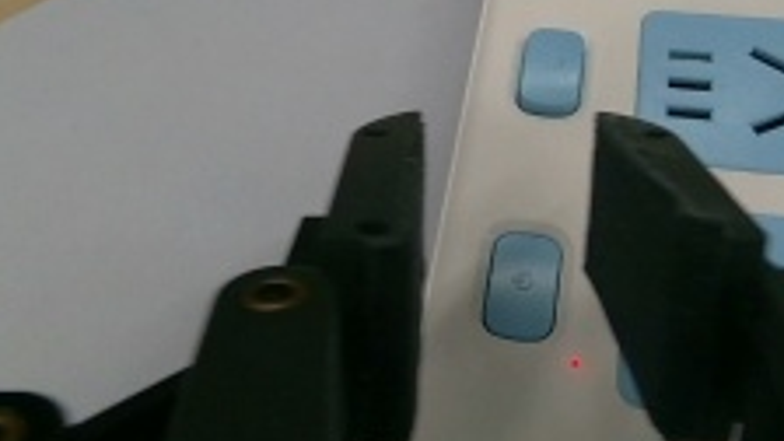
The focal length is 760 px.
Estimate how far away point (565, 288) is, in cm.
12.3
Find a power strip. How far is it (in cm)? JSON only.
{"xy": [663, 19], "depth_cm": 14.8}
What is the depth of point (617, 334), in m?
0.093
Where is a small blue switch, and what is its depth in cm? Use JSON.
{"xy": [551, 82], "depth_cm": 14.1}
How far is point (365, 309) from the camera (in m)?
0.077
